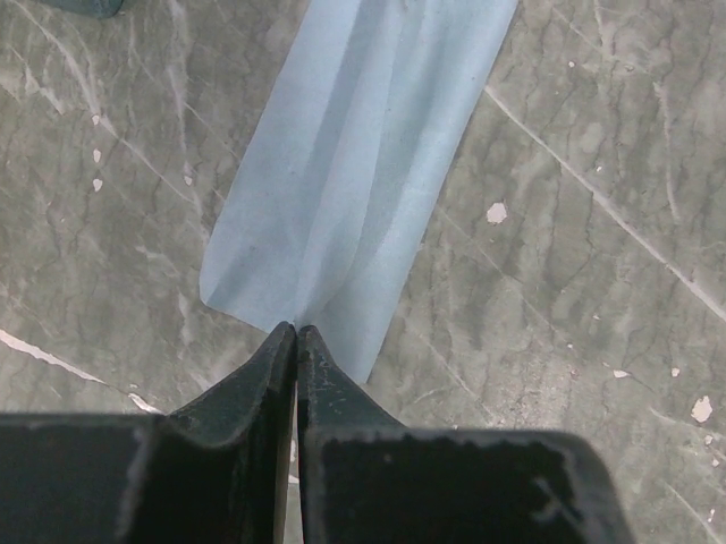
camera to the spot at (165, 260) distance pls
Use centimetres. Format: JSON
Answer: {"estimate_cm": 17.6}
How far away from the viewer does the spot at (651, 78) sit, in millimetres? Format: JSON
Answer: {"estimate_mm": 171}
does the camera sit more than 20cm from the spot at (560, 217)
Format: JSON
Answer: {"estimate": false}
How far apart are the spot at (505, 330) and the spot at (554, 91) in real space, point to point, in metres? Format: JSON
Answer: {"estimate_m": 0.083}
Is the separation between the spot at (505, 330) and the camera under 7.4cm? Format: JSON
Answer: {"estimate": false}
